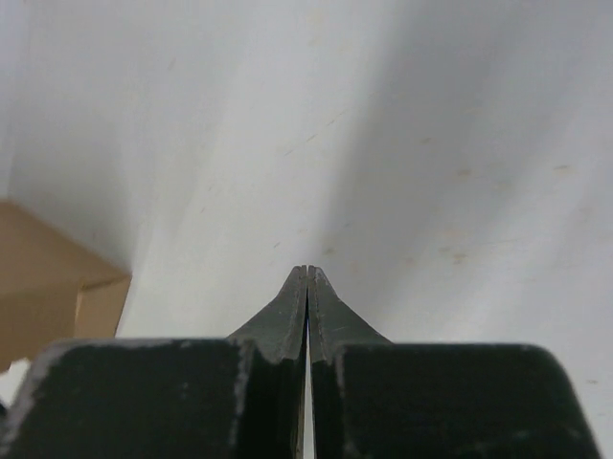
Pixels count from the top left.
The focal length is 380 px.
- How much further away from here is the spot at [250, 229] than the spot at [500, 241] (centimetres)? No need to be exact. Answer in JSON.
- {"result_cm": 6}
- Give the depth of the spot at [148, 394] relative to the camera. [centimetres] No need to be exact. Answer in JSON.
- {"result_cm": 3}
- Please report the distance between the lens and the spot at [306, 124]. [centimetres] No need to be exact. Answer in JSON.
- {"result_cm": 28}
